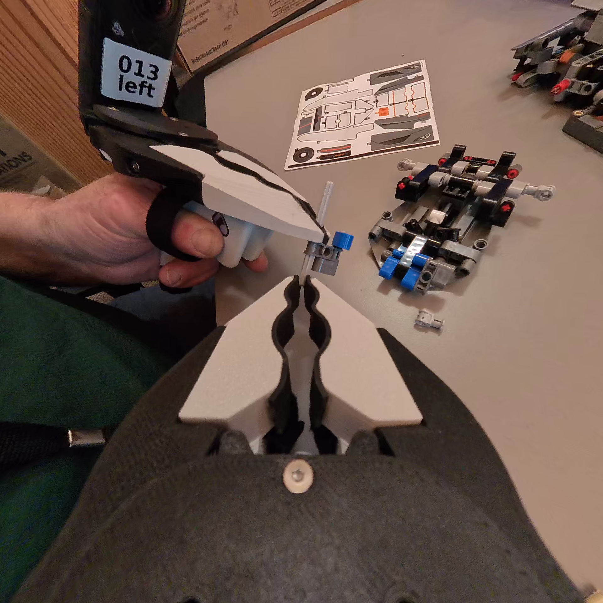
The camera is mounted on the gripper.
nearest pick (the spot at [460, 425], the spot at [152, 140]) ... the spot at [460, 425]
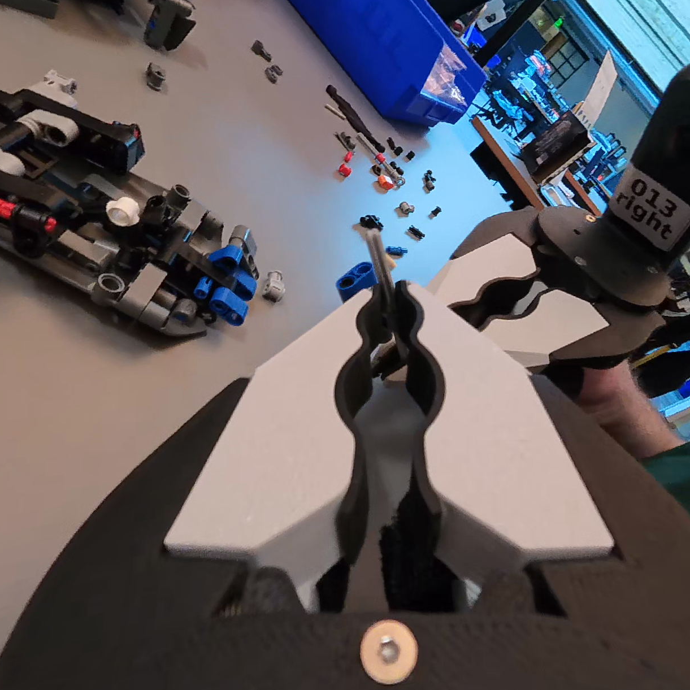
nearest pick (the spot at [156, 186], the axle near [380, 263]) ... the axle near [380, 263]
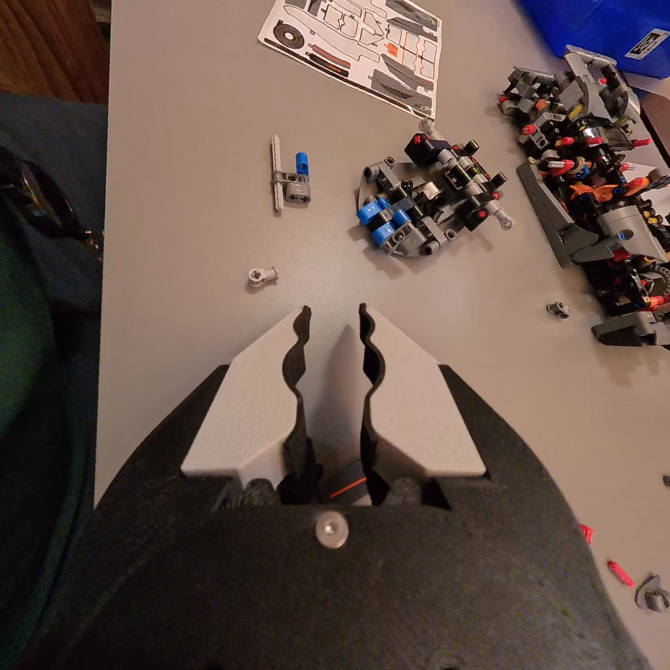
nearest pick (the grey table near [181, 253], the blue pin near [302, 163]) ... the grey table
